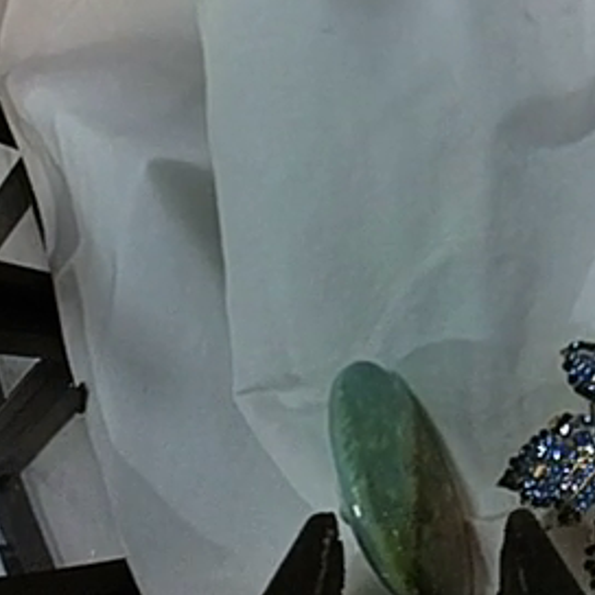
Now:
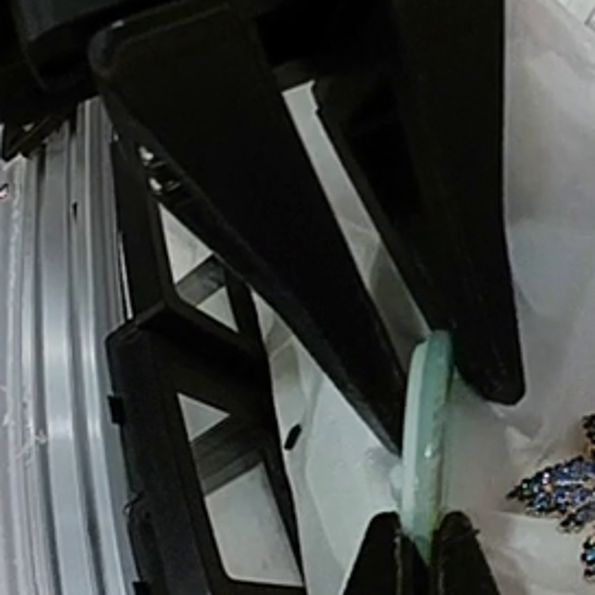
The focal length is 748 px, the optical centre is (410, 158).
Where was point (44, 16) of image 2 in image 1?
moved
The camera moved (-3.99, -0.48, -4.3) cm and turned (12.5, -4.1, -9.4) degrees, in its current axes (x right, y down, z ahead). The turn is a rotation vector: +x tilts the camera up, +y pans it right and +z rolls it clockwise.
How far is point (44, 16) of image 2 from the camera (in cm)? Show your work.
Match in image 1: it moved, so can't triangulate
Depth by eye ≈ 8.8 cm
